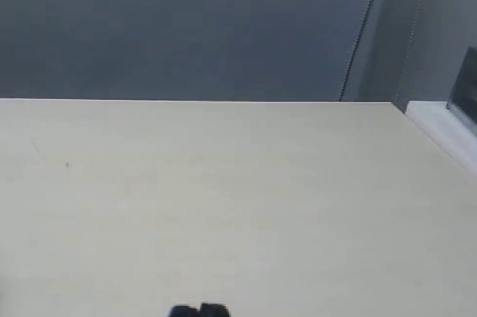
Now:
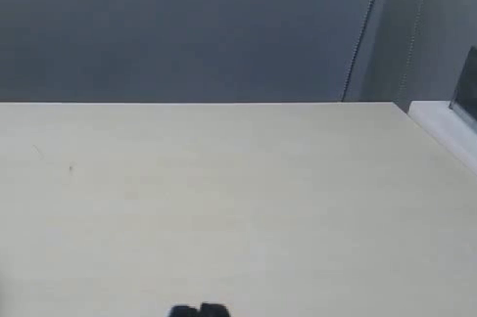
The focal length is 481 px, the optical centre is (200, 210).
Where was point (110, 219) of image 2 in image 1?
[107, 216]
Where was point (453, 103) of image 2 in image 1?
[451, 103]
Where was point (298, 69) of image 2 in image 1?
[296, 68]
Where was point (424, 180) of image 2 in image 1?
[422, 180]
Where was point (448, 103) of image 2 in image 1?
[445, 103]
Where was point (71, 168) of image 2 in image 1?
[68, 165]
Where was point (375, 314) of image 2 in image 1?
[373, 314]
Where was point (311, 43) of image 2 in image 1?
[310, 42]
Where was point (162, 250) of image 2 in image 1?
[159, 248]
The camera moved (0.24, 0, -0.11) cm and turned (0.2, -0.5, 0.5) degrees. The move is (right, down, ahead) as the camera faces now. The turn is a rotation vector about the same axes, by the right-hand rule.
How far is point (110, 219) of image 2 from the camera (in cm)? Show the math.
Same point in image 1: (107, 216)
Lens distortion: small
Corrected for the turn = (107, 216) rotated by (-0.2, 0.5, -0.5) degrees = (111, 218)
Parallax in x = 111 - 110 = 1 px, too small to triangulate
Estimated depth ≈ 44.2 cm
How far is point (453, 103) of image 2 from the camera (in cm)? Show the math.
Same point in image 1: (451, 103)
Lens distortion: small
Corrected for the turn = (451, 103) rotated by (-0.2, 0.5, -0.5) degrees = (455, 102)
Parallax in x = 455 - 453 = 2 px, too small to triangulate
Estimated depth ≈ 73.0 cm
